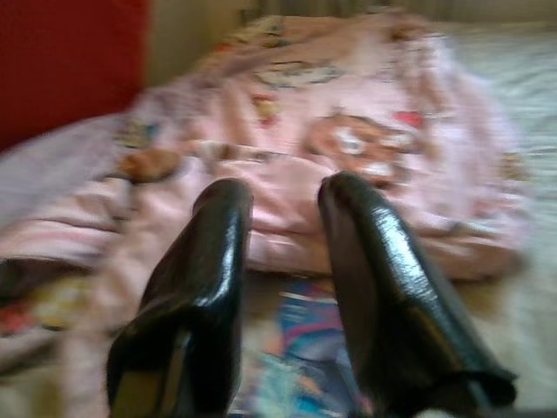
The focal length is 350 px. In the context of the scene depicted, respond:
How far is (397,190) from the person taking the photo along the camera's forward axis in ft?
1.629

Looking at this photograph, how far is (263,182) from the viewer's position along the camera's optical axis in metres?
0.409

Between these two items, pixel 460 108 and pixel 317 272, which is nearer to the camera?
pixel 317 272

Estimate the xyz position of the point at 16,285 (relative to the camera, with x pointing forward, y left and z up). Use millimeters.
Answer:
(358, 260, -80)

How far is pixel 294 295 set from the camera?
378 millimetres

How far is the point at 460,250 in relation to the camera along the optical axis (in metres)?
0.364

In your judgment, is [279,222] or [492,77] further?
[492,77]

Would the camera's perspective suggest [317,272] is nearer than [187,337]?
No

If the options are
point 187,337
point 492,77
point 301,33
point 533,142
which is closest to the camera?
point 187,337

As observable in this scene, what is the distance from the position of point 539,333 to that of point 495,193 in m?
0.197

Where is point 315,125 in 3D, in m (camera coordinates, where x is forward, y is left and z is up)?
(0.638, -0.077, 0.147)

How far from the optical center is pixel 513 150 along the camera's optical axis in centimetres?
54.3

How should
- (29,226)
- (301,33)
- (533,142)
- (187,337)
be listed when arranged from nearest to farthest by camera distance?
(187,337)
(29,226)
(533,142)
(301,33)

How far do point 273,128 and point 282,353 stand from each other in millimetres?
425

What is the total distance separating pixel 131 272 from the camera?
34.2cm

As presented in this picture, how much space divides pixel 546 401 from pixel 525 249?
184mm

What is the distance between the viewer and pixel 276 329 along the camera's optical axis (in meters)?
0.353

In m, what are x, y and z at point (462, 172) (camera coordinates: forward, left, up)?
(0.505, -0.276, 0.049)

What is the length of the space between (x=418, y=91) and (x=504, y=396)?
2.474 ft

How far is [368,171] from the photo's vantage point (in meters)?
0.531

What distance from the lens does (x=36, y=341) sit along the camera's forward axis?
1.093 feet

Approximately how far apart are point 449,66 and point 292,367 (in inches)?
29.22

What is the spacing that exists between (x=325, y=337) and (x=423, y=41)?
81.6 centimetres
